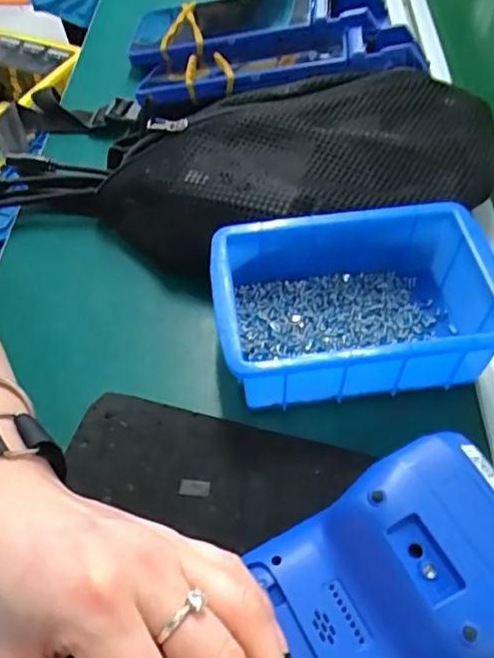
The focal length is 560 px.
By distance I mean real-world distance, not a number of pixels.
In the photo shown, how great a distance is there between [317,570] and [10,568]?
0.117 meters

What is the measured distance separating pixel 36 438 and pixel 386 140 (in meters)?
0.277

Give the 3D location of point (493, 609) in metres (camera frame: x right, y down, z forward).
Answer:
(0.086, 0.098, 0.192)

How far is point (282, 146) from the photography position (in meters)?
0.353

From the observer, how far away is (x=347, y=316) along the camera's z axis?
0.329 meters

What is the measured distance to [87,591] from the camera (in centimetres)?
17.5

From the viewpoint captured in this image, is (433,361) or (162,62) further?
(162,62)

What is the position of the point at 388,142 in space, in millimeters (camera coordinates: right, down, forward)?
(92, -121, 362)

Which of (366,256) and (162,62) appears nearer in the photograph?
(366,256)

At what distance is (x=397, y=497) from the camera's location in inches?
8.45

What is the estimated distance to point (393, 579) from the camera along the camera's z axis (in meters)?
0.206

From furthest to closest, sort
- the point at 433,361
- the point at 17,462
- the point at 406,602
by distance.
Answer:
the point at 433,361 > the point at 17,462 > the point at 406,602

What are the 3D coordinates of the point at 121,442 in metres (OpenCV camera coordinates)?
(-0.064, 0.058, 0.286)

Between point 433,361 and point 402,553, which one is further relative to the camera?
point 433,361

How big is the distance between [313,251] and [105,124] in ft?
0.709

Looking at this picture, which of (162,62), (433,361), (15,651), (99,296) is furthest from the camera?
(162,62)

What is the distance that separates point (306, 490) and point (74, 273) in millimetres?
208

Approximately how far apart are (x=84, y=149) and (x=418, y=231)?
10.88 inches

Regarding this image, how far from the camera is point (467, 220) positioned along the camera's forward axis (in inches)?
12.22

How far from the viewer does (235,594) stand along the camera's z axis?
0.647 ft

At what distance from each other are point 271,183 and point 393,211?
0.073 meters

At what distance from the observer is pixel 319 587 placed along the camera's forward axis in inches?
8.78

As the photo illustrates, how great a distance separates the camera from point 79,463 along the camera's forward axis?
0.282 meters
